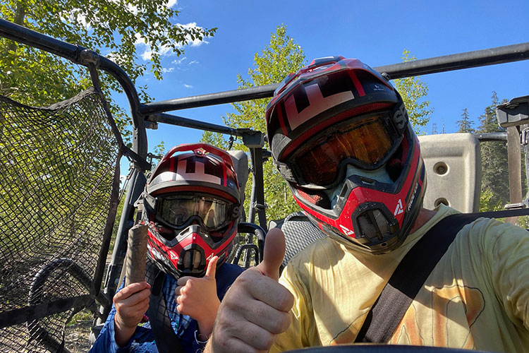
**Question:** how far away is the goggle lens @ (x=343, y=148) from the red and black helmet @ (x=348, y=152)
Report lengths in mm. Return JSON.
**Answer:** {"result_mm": 9}

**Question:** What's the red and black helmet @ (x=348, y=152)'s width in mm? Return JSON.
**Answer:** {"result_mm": 208}

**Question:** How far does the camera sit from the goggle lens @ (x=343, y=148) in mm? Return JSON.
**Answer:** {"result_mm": 584}

